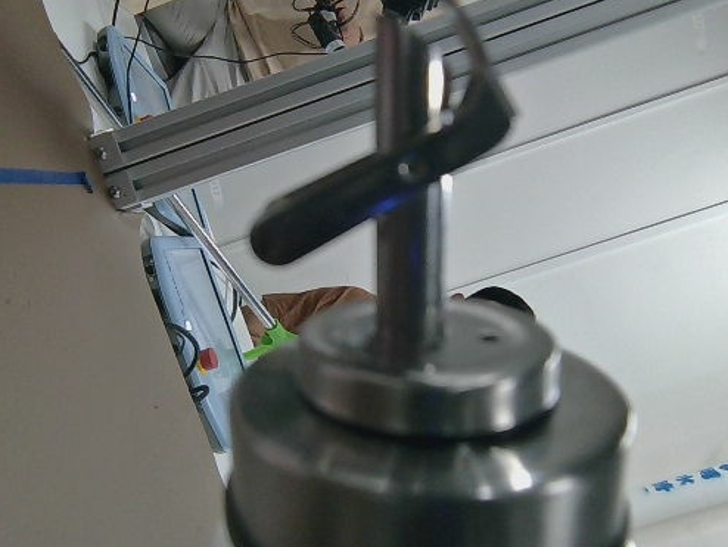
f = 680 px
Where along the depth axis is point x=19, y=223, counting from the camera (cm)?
Around 41.3 centimeters.

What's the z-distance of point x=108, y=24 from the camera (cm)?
Around 105.9 centimeters.

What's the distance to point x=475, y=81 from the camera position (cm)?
Around 16.2 centimeters.

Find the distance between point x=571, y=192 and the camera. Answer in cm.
Around 244.1 centimeters.

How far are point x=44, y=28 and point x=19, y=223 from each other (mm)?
Around 219 millimeters.

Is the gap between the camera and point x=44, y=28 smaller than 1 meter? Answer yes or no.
Yes.

